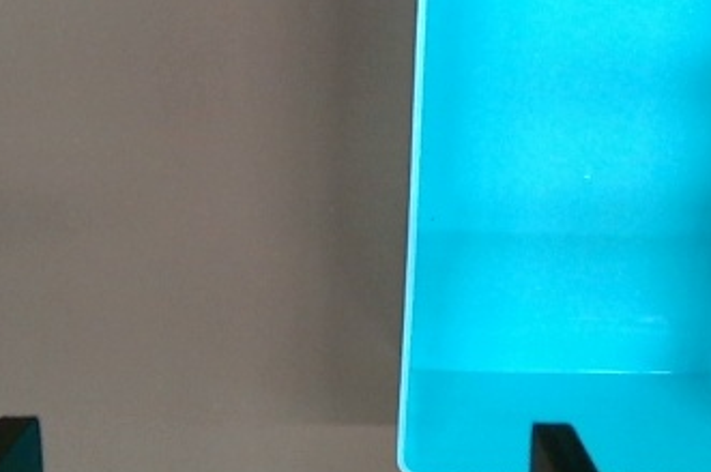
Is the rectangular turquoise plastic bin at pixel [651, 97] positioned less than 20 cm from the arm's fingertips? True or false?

False

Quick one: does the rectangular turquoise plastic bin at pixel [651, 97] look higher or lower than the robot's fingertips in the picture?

Higher

